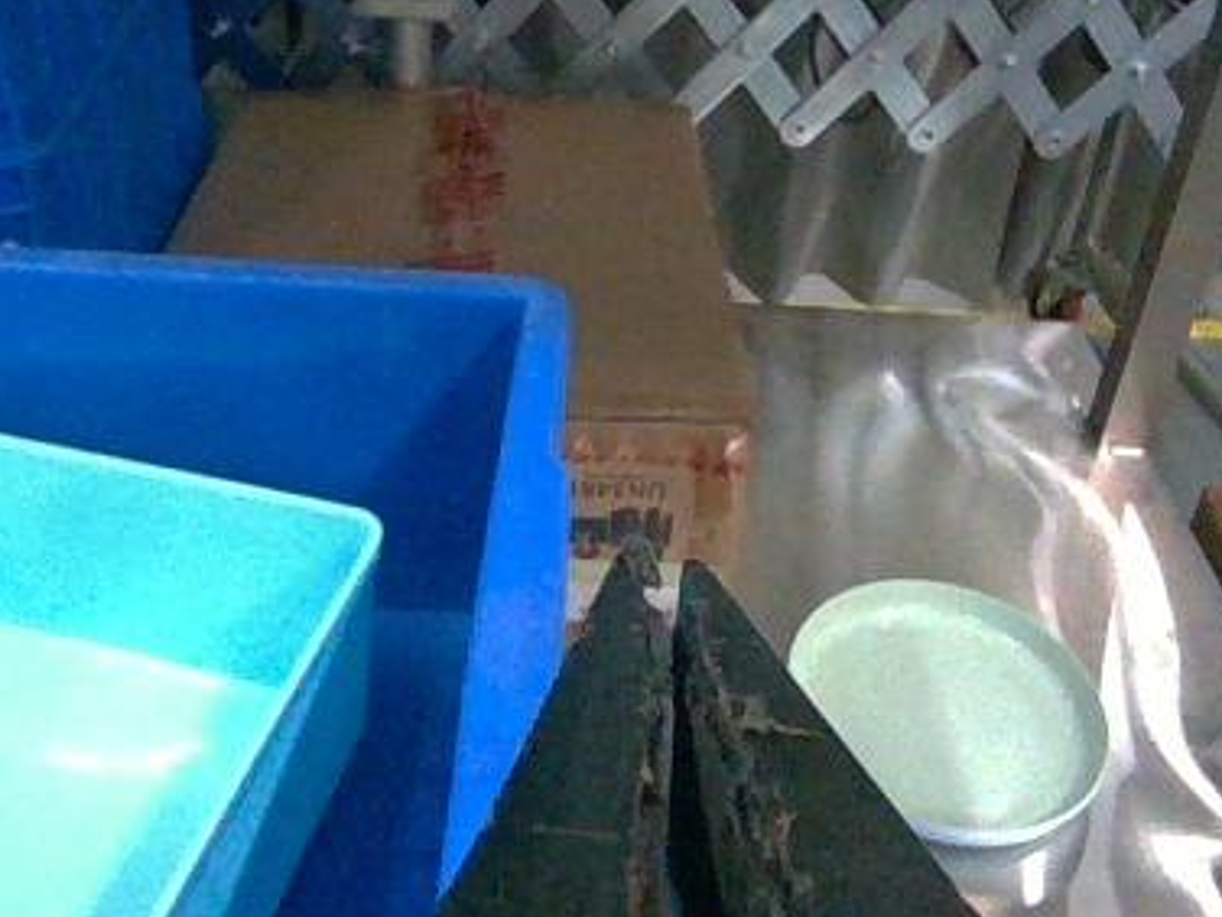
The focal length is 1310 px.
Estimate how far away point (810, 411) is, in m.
1.034
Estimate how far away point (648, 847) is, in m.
0.072
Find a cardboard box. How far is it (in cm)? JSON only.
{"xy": [407, 183], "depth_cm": 96.9}
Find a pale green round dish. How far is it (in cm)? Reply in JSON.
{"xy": [963, 710], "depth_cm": 79.6}
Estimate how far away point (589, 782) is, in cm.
7.4
